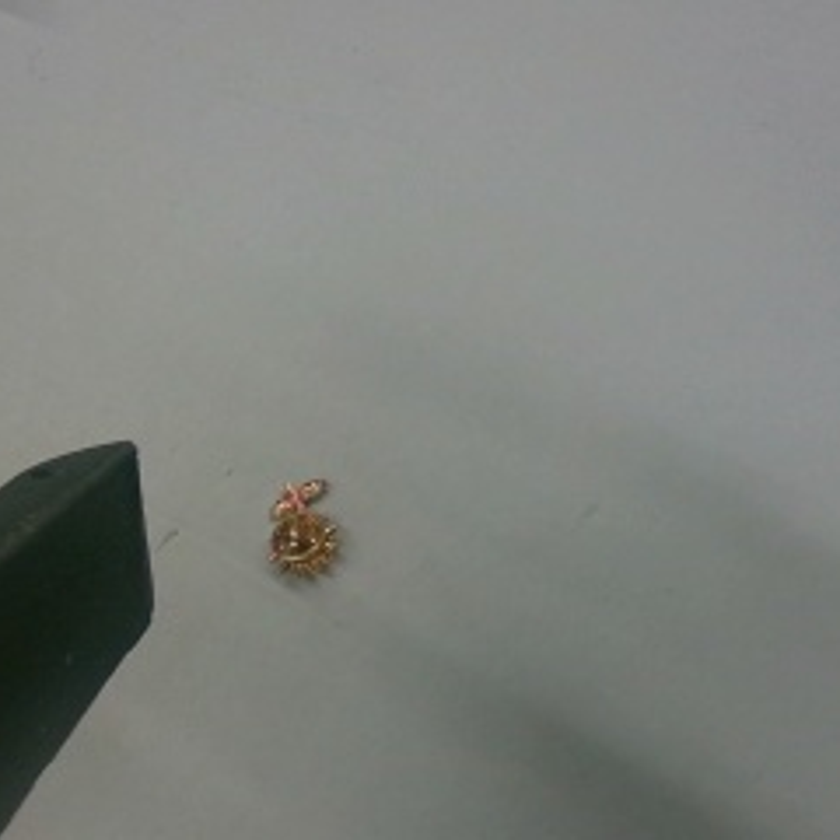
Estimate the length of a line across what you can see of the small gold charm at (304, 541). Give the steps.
Physical size ≈ 2.0 cm
Edges: (304, 484), (304, 575)
Apparent size = 575 − 484 = 91 px
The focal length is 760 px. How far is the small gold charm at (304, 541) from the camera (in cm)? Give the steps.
Distance from the camera = focal length × physical size ÷ apparent size = 760 × 2.0 ÷ 91 = 16.7 cm
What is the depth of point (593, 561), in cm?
15.6
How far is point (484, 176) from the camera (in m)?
0.209
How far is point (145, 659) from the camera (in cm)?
15.0
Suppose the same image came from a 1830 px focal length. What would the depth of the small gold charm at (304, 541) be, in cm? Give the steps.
Distance from the camera = focal length × physical size ÷ apparent size = 1830 × 2.0 ÷ 91 = 40.2 cm
